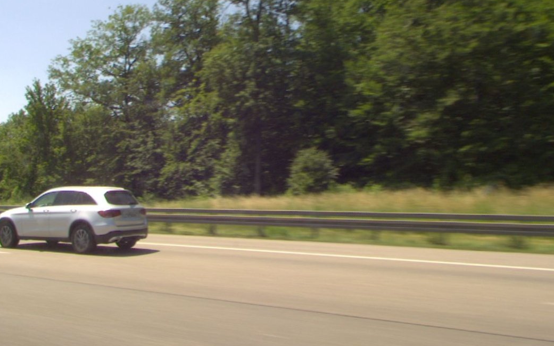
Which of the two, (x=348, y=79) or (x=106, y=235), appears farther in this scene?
(x=348, y=79)

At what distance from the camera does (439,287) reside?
9.04 metres

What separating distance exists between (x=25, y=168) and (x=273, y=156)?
44.4 m

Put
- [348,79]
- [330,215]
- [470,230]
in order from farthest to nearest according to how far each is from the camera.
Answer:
[348,79], [330,215], [470,230]

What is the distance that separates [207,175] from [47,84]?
37.0m

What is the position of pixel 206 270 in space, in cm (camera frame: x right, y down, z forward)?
(-143, 189, 1041)

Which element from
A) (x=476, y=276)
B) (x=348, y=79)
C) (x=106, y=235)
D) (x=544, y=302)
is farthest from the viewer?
(x=348, y=79)

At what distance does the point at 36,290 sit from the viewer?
305 inches

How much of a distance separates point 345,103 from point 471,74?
7808mm

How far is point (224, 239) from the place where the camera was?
58.9 ft

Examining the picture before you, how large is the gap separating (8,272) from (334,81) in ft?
104

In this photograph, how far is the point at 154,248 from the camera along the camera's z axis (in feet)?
44.1

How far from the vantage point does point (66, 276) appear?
358 inches

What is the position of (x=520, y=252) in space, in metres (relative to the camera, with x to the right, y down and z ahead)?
(6.52, 2.08, 15.30)

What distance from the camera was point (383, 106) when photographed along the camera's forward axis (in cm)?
3397

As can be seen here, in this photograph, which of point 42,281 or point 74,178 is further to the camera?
point 74,178

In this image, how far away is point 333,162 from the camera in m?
38.7

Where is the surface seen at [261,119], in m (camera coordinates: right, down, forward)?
(-1.35, -4.03, 41.25)

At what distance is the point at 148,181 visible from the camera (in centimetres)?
6046

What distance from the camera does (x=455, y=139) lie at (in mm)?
31935

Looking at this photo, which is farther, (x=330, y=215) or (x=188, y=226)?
(x=188, y=226)

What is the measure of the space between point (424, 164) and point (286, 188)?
475 inches

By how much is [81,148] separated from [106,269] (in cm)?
6310
